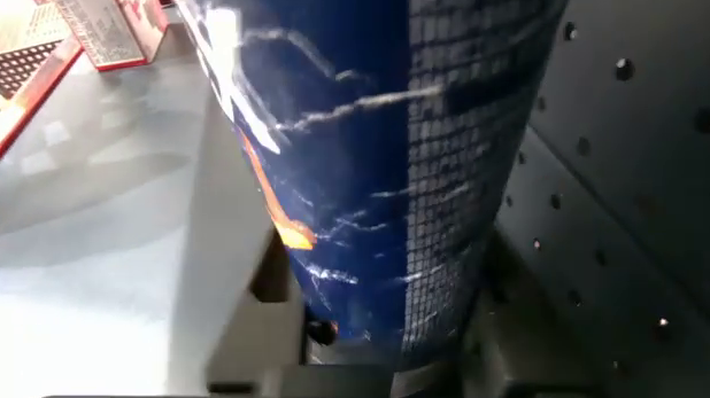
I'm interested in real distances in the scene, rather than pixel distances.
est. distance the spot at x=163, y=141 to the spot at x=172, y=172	4 cm
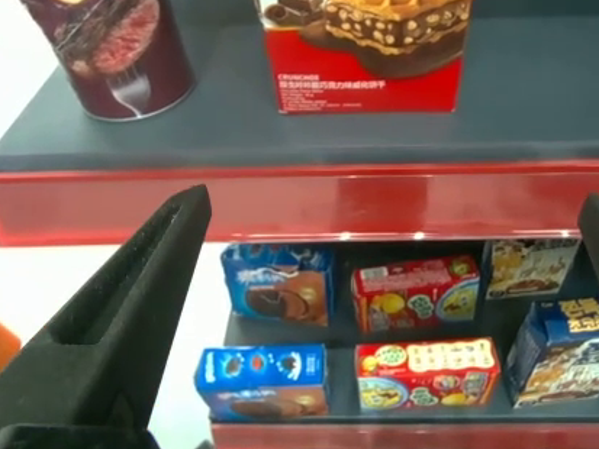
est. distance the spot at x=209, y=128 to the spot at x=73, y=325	19 cm
